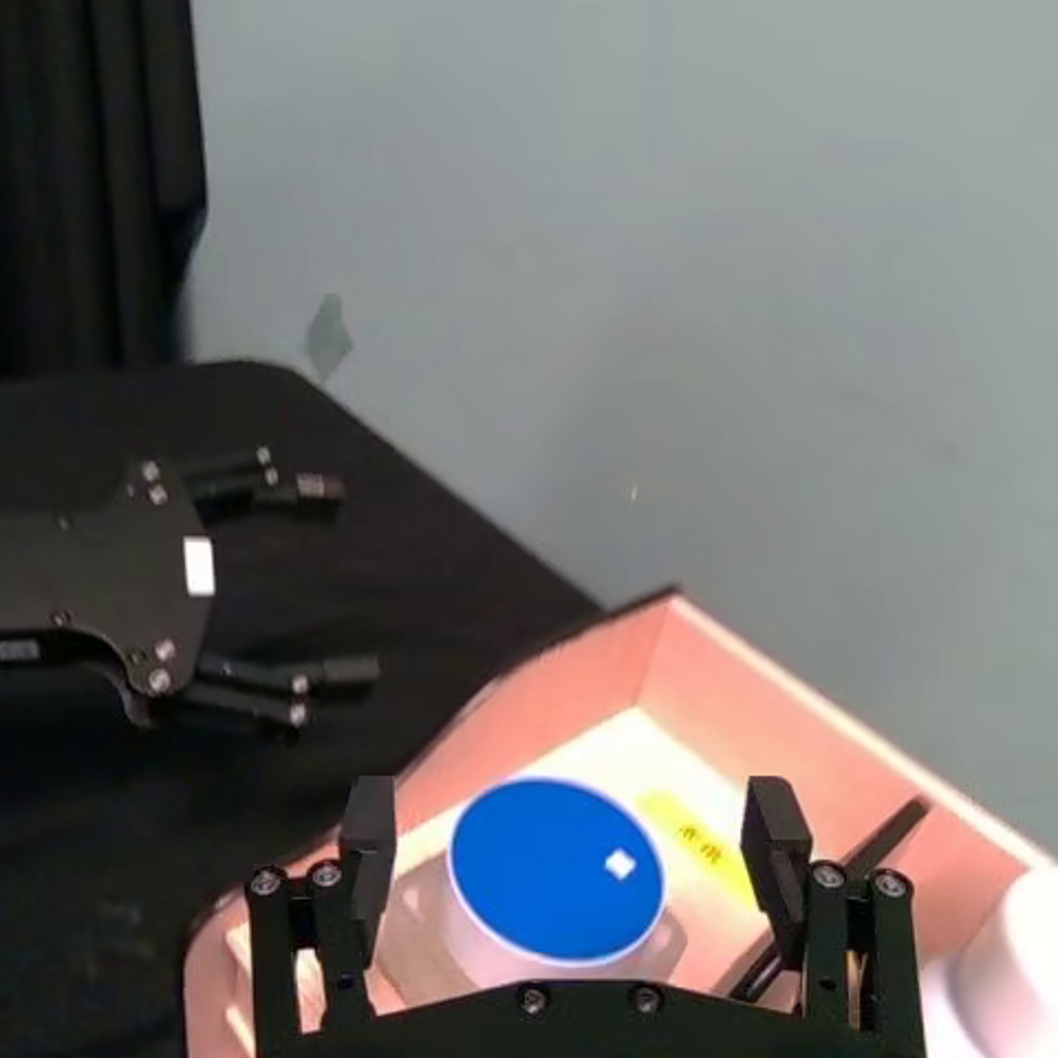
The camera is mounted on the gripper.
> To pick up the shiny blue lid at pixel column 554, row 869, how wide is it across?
approx. 4.9 cm
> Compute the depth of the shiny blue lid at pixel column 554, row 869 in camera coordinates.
approx. 20.2 cm
